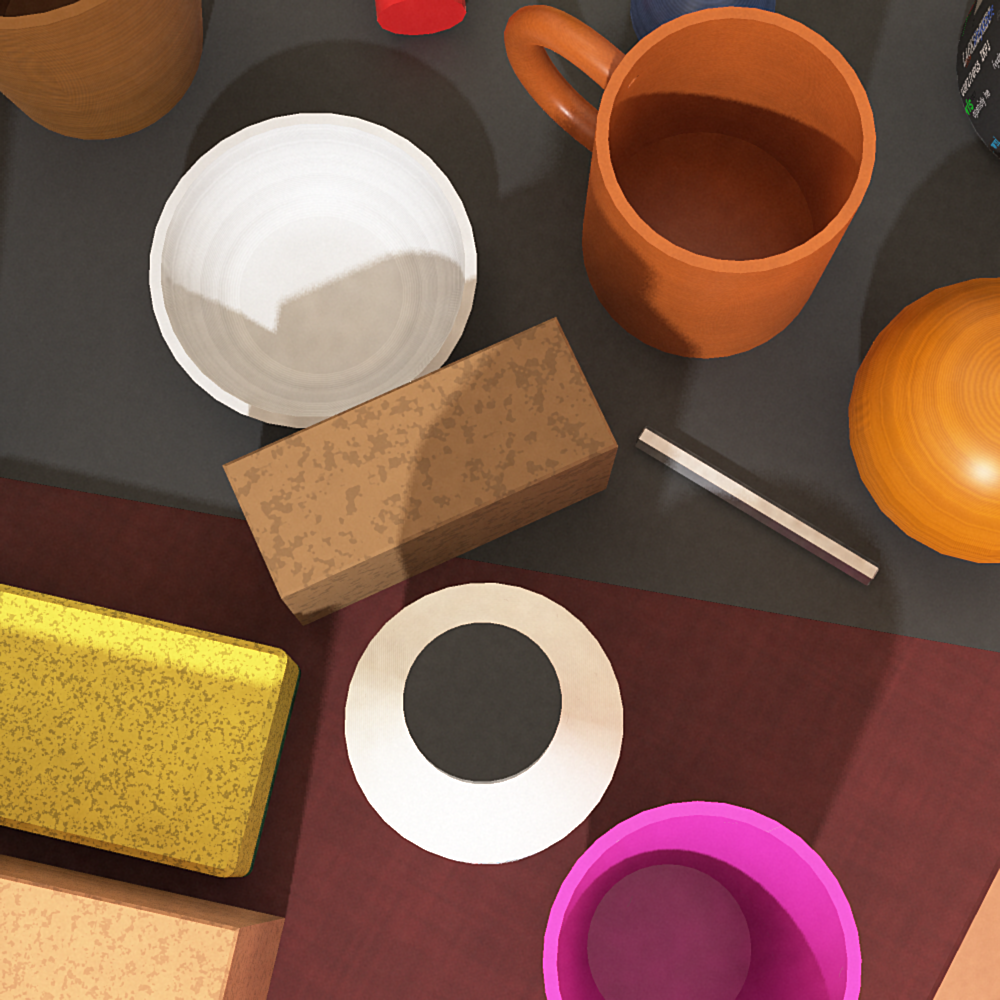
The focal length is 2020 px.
[request] How distant is the mug @ x=706, y=167 from the spot at pixel x=893, y=740? Use cm. No need to be exact.
[reply] 17 centimetres
[request] How distant is the box @ x=425, y=472 from the bottle @ x=484, y=722? Use cm. No need to be exact.
[reply] 13 centimetres
[request] How distant is the bowl @ x=311, y=267 from the spot at pixel x=942, y=560? Use cm. No need to be exact.
[reply] 19 centimetres
[request] How distant is the spot at pixel x=231, y=275 from the spot at pixel x=573, y=805? Use cm. No need to be exact.
[reply] 21 centimetres
[request] How distant is the spot at pixel x=55, y=4 from the spot at pixel x=606, y=281? Use cm. No need to be exact.
[reply] 18 centimetres
[request] depth from camera for the bowl @ x=311, y=267
Use cm. No need to be exact.
[reply] 56 centimetres
[request] Ranking the box @ x=425, y=472 and the bottle @ x=484, y=722 by distance from the camera, which comes out farther?
[reply] the box
